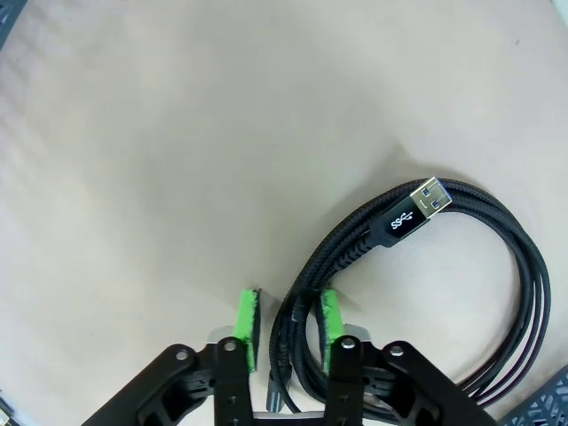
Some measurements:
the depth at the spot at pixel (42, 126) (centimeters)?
About 13.6 cm from the camera.

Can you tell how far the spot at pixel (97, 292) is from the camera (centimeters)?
Maybe 16.8 cm.

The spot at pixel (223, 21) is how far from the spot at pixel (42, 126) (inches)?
Roughly 4.5 in in a straight line.

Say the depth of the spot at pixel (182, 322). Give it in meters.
Looks like 0.171 m.

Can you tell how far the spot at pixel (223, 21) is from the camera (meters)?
0.119 m.

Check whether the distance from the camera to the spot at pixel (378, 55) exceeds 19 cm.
No.

